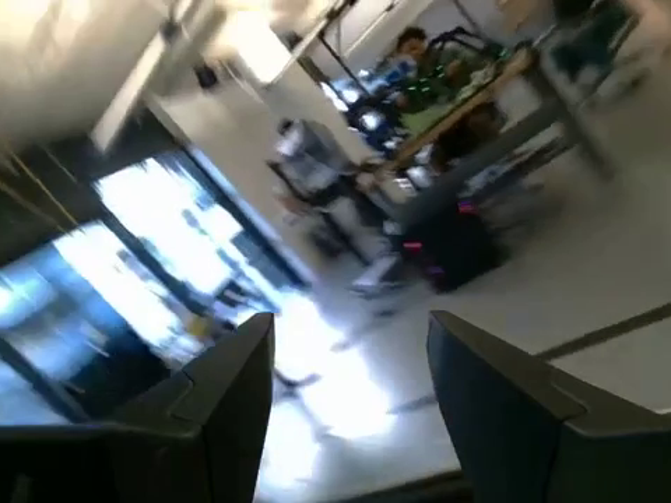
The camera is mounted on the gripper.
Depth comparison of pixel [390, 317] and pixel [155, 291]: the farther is pixel [155, 291].
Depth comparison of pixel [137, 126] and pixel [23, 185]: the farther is pixel [137, 126].
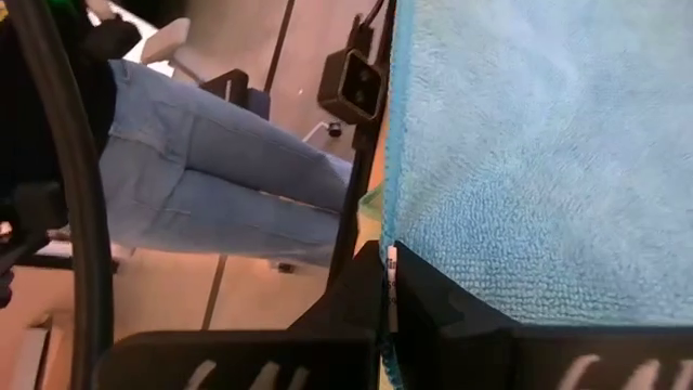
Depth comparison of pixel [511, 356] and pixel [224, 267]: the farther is pixel [224, 267].
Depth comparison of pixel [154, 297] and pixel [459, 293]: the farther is pixel [154, 297].
